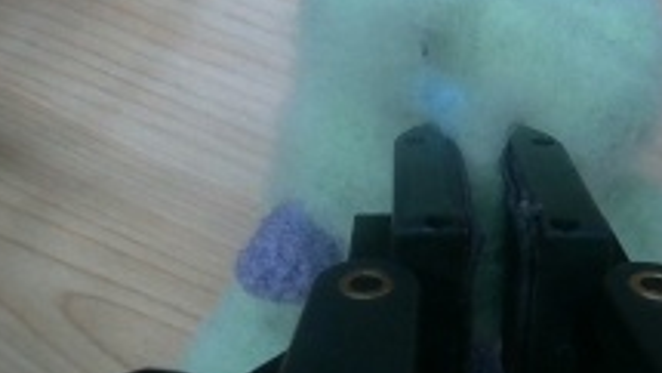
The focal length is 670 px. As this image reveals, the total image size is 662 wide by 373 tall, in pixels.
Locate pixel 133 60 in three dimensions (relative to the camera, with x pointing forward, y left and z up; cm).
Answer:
(20.0, 5.7, 3.7)

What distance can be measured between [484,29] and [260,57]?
11.5cm

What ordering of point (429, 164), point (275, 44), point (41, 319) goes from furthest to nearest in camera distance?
point (275, 44) > point (41, 319) > point (429, 164)

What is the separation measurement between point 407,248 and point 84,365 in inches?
4.78

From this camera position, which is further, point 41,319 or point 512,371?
point 41,319

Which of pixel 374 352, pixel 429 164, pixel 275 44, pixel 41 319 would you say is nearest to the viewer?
pixel 374 352

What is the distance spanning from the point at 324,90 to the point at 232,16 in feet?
0.377

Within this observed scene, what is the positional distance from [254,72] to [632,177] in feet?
0.348

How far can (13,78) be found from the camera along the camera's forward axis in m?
0.204

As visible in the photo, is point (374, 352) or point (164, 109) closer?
point (374, 352)

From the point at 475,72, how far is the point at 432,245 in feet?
0.095

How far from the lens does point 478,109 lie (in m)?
0.089

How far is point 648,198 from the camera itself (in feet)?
0.509

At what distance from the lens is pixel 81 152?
0.190 meters

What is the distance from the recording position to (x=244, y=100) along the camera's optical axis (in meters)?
0.189

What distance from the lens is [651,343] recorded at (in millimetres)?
59

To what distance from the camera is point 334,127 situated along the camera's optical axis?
0.311 feet

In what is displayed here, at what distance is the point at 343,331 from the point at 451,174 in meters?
0.026

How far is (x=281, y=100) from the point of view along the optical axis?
18.7 centimetres

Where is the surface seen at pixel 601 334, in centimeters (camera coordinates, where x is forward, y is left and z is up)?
(6.7, -2.8, -1.5)

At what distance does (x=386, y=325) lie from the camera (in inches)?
2.48

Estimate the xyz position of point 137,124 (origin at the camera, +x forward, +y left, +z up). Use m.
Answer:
(0.191, 0.053, 0.017)

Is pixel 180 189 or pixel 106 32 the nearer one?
pixel 180 189
